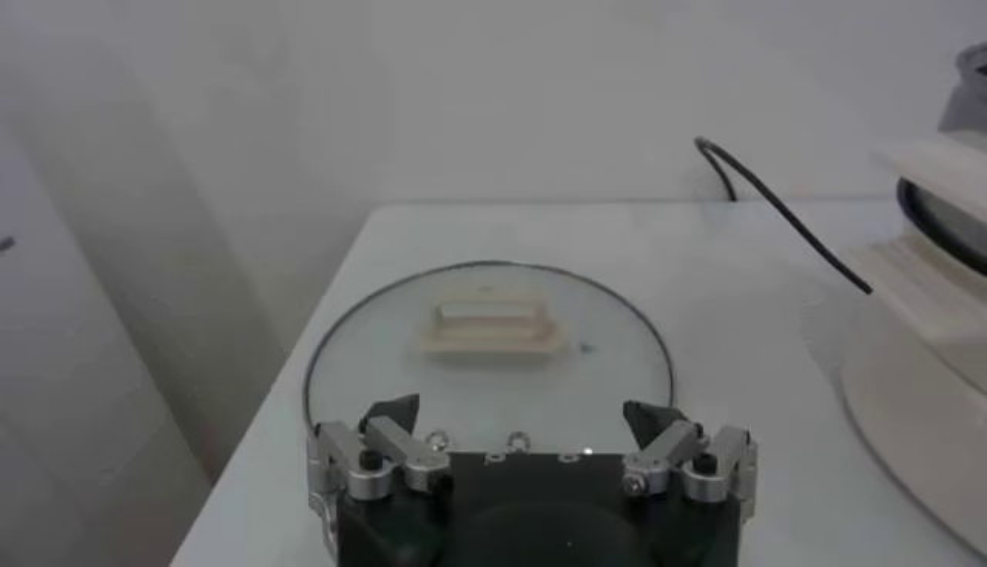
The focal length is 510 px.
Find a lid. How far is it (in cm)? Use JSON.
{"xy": [526, 352], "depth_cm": 36.1}
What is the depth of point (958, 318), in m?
0.227
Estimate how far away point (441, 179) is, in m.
0.616
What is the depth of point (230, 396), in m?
0.831
